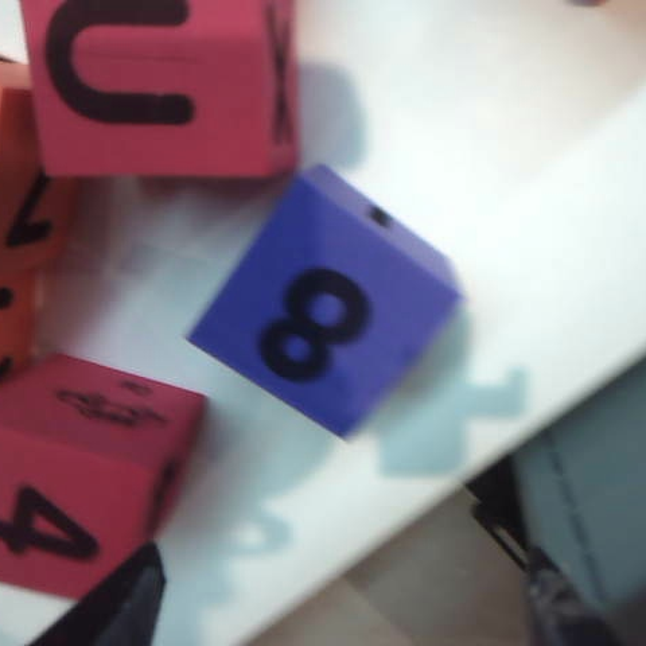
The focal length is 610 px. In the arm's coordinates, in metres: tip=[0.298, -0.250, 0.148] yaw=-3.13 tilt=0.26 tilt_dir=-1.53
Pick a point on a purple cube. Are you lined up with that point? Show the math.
Purple cube: pixel (325, 299)
Spot straight below the gripper: (368, 411)
Offset right in the picture: about -0.011 m
Offset up in the picture: about 0.029 m
Picture right, in the arm's axes = (cos(yaw), sin(yaw)) = (cos(-3.13), sin(-3.13)) = (-1.000, -0.012)
Picture up, in the arm's axes = (-sin(yaw), cos(yaw)) = (0.012, -1.000)
Move = offset right * picture right + offset up * picture up = -0.011 * (-1.000, -0.012) + 0.029 * (0.012, -1.000) = (0.011, -0.029) m
Target = tip + move = (0.298, -0.250) + (0.011, -0.029) = (0.309, -0.279) m
Distance to move = sqrt(0.011^2 + (-0.029)^2) = 0.031 m
Lined up (within 0.02 m)? 0.031 >= 0.02, so no
